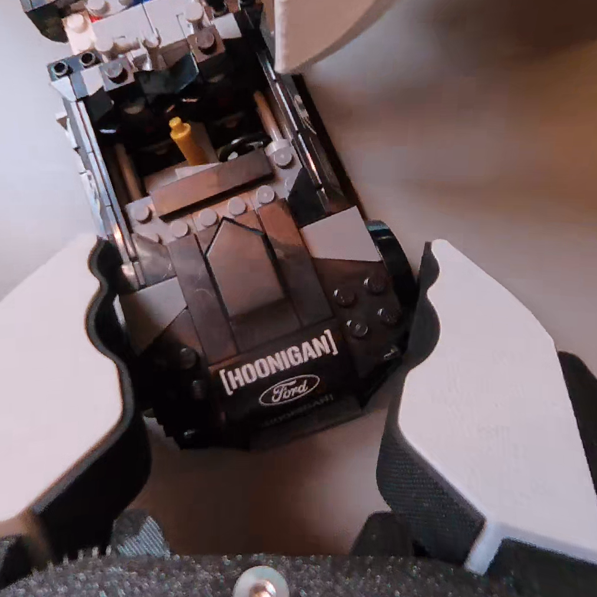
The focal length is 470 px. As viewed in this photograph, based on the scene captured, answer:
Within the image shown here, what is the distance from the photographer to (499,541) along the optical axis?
6.3 centimetres

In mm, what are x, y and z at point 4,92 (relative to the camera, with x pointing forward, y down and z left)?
(152, -71, 101)

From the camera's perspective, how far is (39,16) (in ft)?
0.425

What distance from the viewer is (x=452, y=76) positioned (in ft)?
0.505

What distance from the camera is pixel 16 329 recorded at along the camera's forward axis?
8.7 centimetres

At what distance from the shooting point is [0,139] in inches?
5.91

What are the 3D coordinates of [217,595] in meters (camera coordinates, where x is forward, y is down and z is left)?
(0.051, 0.030, 0.009)

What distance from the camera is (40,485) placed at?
0.063 m

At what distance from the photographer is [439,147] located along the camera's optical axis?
5.94 inches

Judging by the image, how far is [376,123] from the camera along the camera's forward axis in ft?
0.498

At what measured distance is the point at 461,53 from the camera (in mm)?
155

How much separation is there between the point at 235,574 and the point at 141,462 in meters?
0.031

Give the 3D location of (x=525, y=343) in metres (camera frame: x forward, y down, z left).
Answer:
(0.092, 0.008, -0.042)
